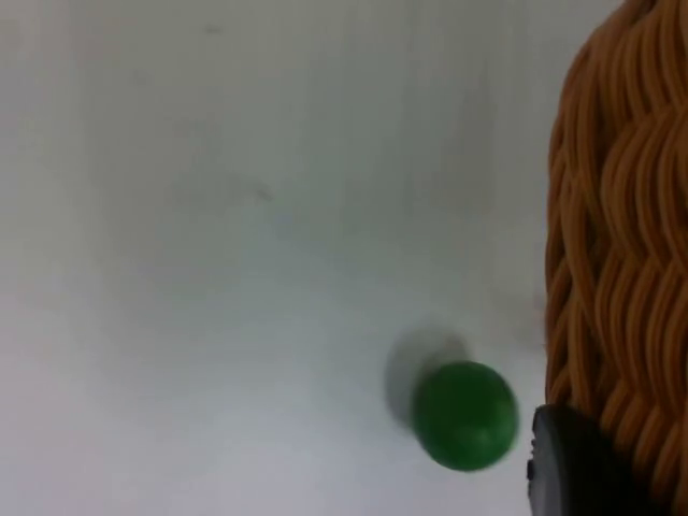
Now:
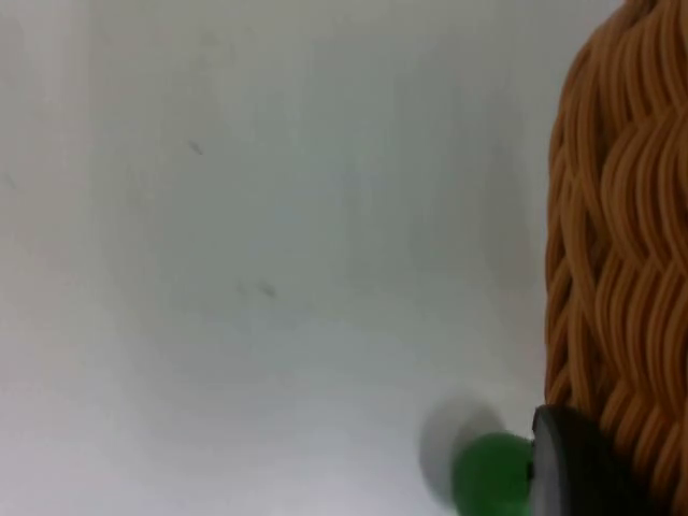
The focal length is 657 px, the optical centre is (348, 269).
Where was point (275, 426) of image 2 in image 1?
[244, 337]
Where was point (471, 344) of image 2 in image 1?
[448, 277]
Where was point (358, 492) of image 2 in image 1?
[320, 411]
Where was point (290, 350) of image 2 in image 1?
[268, 262]
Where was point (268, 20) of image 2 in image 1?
out of view
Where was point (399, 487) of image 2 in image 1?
[360, 410]
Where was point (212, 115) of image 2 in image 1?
out of view
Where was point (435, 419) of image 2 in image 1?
[404, 347]
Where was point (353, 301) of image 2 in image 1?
[336, 219]
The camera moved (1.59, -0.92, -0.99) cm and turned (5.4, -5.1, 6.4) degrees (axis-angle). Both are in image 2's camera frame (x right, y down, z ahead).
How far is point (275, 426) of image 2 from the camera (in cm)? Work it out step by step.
Match in image 1: (244, 337)
Lens distortion: small
Without the rotation = (244, 337) rotated by (-5.4, 5.1, -6.4) degrees = (314, 407)
Disparity in x = 314 - 275 = 39 px
Pixels from centre = 314 - 348 = -34 px
Depth = (focal length * move right - pixels from centre * move ahead) / disparity = (657 * 1.59 - (-34) * (-0.99)) / 39 = (1044.63 - 33.66) / 39 = 1010.97 / 39 = 25.9 cm
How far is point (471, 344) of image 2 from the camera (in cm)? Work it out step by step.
Match in image 1: (448, 277)
Lens distortion: small
Without the rotation = (448, 277) rotated by (-5.4, 5.1, -6.4) degrees = (513, 325)
Disparity in x = 513 - 471 = 42 px
Pixels from centre = 513 - 348 = 165 px
Depth = (focal length * move right - pixels from centre * move ahead) / disparity = (657 * 1.59 - 165 * (-0.99)) / 42 = (1044.63 - (-163.35)) / 42 = 1207.98 / 42 = 28.8 cm
